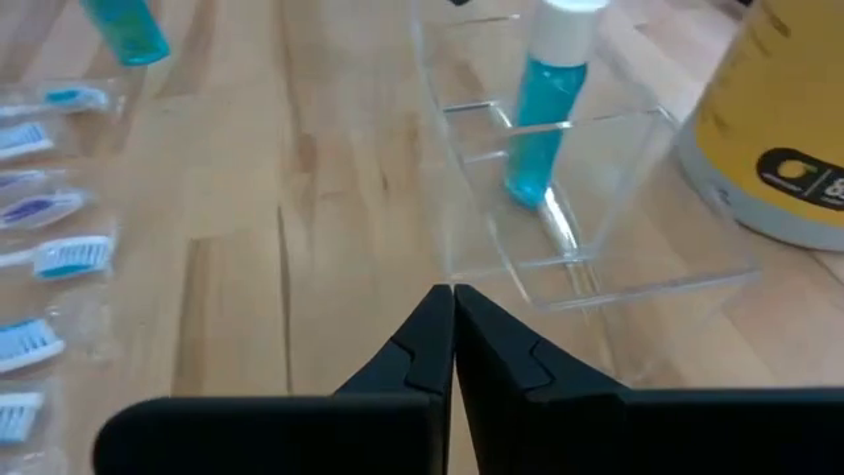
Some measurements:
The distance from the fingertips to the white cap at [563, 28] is 98 mm.
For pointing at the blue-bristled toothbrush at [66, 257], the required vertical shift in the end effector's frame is down.
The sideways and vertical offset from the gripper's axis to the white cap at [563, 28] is 37 mm to the right and 70 mm up.
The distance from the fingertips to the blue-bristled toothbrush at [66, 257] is 194 mm.
